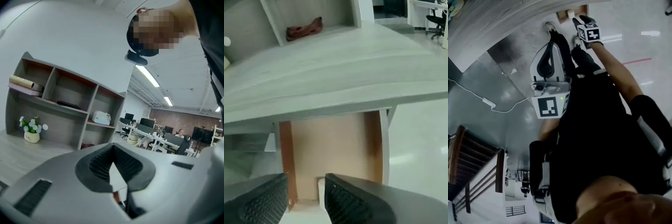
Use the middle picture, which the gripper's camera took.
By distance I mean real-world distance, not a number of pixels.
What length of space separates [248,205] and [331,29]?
1.524 ft

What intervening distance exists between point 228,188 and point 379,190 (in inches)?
4.15

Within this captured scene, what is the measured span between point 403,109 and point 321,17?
36.72 inches

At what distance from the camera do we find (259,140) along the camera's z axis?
64.5 cm

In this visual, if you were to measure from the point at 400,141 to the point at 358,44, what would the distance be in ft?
2.650

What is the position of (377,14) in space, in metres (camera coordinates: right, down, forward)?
(1.143, -2.379, 2.516)

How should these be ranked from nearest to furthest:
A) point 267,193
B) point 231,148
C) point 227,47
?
point 267,193, point 227,47, point 231,148

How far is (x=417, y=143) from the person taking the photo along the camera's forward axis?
2.618 feet

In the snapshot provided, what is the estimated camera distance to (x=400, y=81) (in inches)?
4.81

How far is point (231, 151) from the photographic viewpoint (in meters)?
0.597

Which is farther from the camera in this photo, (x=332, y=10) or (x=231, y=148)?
(x=231, y=148)

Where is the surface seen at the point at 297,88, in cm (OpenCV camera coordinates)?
(-4.7, -3.0, 14.0)

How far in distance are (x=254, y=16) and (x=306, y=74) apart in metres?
0.444

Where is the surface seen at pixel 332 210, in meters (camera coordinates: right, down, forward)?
(0.001, 0.086, 0.087)

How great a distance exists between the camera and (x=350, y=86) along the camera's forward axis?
127 millimetres

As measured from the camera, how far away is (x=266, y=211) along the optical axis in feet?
0.206

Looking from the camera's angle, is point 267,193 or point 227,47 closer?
point 267,193

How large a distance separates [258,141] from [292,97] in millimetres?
708

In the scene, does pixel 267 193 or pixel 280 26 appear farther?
pixel 280 26

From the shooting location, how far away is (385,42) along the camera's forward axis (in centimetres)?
20.4

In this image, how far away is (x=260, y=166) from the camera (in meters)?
0.816

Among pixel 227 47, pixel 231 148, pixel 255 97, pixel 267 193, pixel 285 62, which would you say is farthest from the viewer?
pixel 231 148

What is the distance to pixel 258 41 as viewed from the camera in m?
0.397
